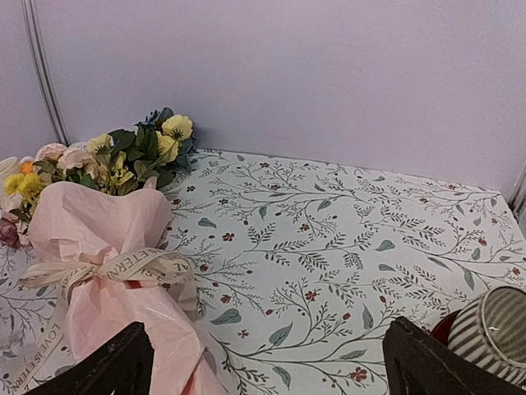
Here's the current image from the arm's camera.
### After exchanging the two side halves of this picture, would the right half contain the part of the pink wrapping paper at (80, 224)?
yes

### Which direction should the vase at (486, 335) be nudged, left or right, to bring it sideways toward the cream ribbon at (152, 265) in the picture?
left

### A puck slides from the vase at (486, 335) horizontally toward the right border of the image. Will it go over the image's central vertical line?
no

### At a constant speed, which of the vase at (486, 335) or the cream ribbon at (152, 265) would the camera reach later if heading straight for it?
the cream ribbon

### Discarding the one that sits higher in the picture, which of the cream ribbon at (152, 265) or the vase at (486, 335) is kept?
the vase

